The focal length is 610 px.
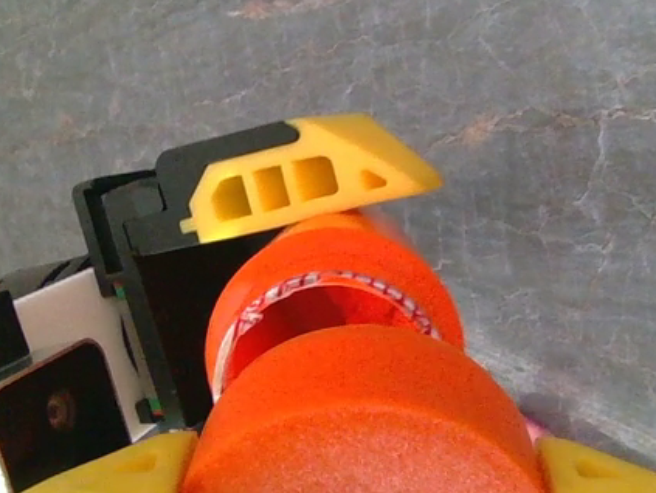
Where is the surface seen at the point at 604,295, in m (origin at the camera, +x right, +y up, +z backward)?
(0.130, -0.023, -0.276)

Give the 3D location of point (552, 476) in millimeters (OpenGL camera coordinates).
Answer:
(29, -29, -75)

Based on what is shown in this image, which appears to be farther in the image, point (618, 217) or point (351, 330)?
point (618, 217)

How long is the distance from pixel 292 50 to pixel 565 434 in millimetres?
264

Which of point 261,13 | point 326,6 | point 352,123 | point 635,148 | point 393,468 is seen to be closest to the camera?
point 393,468

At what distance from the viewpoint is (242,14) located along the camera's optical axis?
14.99 inches

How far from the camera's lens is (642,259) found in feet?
0.86

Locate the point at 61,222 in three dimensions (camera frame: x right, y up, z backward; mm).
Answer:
(-240, 22, -567)

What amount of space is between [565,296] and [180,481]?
249 millimetres

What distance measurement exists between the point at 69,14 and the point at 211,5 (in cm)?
16.6

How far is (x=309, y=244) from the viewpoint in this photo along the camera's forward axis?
0.12m

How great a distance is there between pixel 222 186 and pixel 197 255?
1.37 inches

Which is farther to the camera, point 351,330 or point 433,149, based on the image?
point 433,149

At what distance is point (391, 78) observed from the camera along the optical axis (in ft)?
1.06

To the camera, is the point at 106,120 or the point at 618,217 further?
the point at 106,120

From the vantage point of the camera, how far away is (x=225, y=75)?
400 mm

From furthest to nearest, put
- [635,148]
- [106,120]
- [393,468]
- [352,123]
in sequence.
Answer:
[106,120] > [635,148] > [352,123] > [393,468]

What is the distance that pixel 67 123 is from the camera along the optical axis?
0.53 m

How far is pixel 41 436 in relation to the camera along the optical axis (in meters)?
0.13

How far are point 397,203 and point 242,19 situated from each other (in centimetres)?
15.6

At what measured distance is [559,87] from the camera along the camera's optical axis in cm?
27.0

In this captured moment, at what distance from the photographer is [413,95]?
1.041 ft

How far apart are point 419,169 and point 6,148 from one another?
56.3 centimetres
